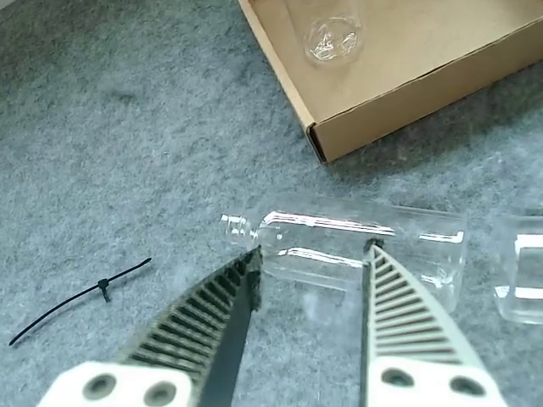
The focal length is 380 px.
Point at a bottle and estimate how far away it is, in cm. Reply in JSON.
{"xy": [311, 237], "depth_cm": 19.9}
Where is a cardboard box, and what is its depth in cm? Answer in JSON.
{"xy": [433, 51], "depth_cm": 21.5}
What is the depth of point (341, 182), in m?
0.21
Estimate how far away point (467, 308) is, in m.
0.17
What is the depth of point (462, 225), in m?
0.18
